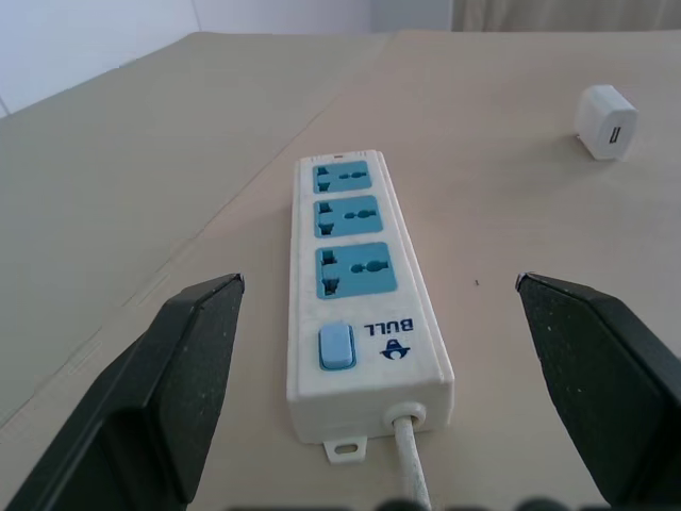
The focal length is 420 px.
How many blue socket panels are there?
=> There are three blue socket panels.
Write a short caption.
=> Power strip between gripper fingers
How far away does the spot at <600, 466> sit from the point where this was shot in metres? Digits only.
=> 0.072
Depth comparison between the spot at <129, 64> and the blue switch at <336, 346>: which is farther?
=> spot at <129, 64>
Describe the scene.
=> A white power strip with blue sockets and a blue switch lies on a pale beige surface between two dark gripper fingers. A small white charger sits farther back on the right. A white cord runs from the near end of the strip toward the bottom of the photo.
